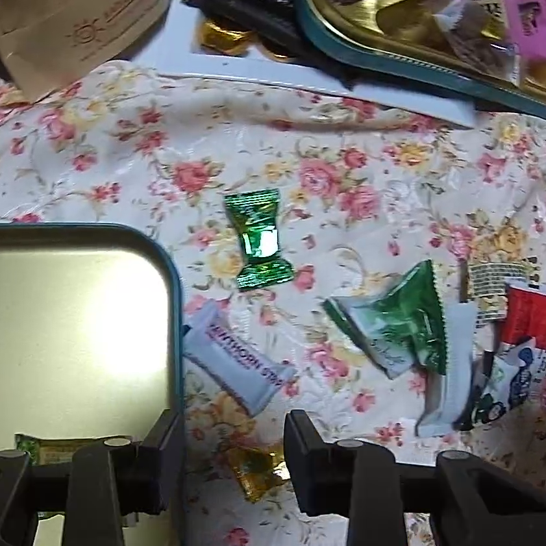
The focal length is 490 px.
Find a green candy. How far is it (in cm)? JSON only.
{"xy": [252, 211], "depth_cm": 28.4}
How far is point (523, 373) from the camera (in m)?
0.25
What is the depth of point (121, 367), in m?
0.27
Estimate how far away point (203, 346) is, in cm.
27.1
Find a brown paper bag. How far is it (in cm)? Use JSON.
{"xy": [57, 15], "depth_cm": 24.9}
